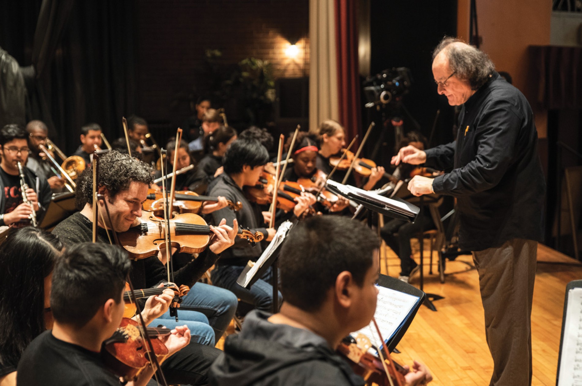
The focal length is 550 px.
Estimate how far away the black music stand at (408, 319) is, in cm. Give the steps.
Edges: (380, 274), (392, 351)
True span ≈ 26.9 cm
Span in the image = √((392 - 380)² + (351 - 274)²) = 78 px
Depth = focal length · true span / span in the image = 550 · 26.9 / 78 = 189.7 cm
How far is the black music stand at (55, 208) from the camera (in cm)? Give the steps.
Edges: (70, 192), (51, 230)
True span ≈ 22.6 cm
Span in the image = √((70 - 51)² + (230 - 192)²) = 42 px
Depth = focal length · true span / span in the image = 550 · 22.6 / 42 = 296.0 cm
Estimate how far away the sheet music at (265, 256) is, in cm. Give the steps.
Edges: (293, 223), (239, 285)
True span ≈ 32.3 cm
Span in the image = √((293 - 239)² + (285 - 223)²) = 82 px
Depth = focal length · true span / span in the image = 550 · 32.3 / 82 = 216.6 cm
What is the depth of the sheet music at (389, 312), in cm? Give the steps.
Edges: (399, 291), (372, 343)
True span ≈ 20.2 cm
Span in the image = √((399 - 372)² + (343 - 291)²) = 59 px
Depth = focal length · true span / span in the image = 550 · 20.2 / 59 = 188.3 cm
